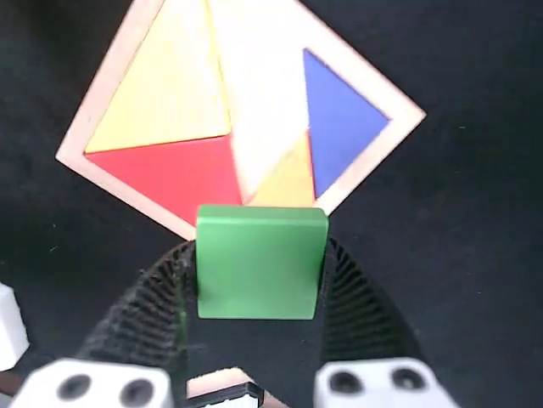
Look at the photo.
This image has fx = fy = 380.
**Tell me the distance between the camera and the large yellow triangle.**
Around 16.5 cm.

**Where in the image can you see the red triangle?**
(x=165, y=170)

